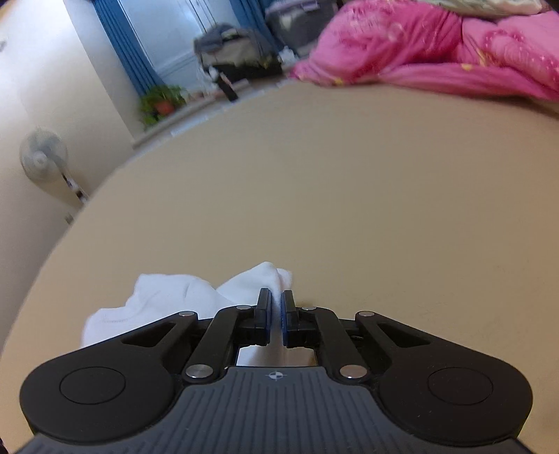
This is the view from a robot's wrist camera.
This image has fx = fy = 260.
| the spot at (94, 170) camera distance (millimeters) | 1687 |
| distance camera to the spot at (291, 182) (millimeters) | 409 |
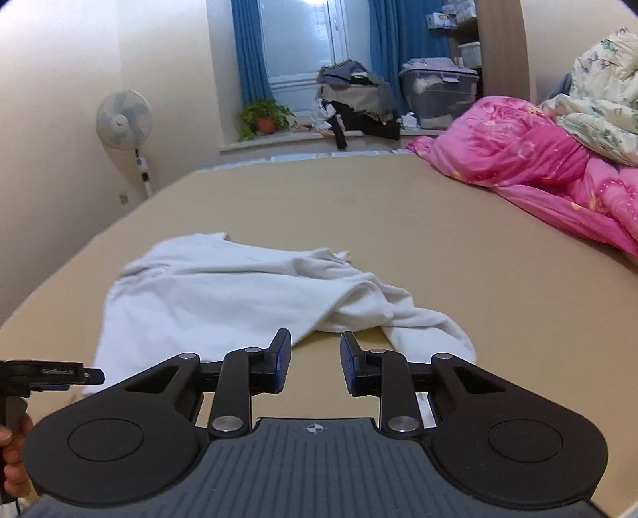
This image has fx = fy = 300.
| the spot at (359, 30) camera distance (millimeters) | 2004 |
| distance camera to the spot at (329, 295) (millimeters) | 386 |
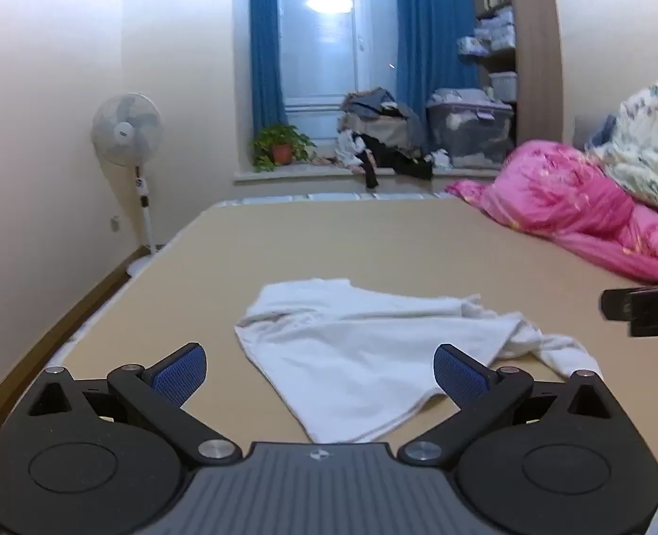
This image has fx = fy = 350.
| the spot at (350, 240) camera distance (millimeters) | 1107 |
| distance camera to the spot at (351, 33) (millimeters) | 2451 |
